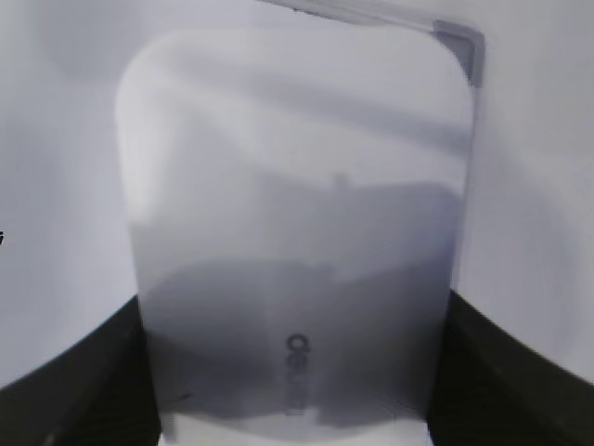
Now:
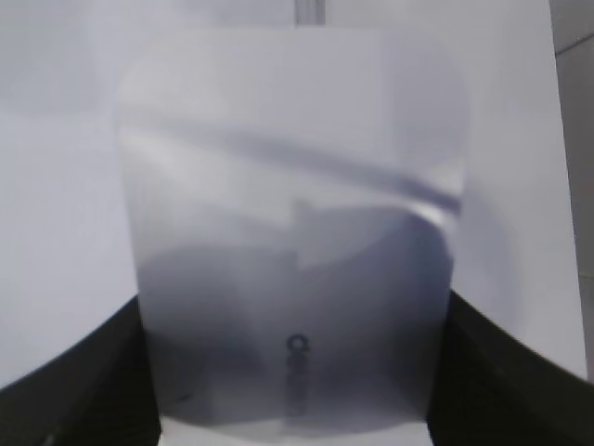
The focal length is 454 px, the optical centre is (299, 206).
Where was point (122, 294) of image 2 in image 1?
hidden
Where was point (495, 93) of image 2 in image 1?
out of view
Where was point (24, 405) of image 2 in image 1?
on the gripper
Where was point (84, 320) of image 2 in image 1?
hidden
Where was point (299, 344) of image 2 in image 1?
moved
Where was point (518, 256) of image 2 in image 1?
out of view
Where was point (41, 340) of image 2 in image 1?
hidden
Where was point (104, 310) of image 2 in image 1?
hidden
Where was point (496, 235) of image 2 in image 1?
out of view
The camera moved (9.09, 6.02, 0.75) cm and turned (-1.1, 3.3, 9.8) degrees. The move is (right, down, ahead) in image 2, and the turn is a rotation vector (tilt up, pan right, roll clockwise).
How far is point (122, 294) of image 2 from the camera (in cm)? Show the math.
Same point in image 1: hidden, so can't triangulate
Depth ≈ 32.7 cm
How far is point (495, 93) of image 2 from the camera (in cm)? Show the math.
Same point in image 1: out of view, so can't triangulate
Depth ≈ 42.0 cm
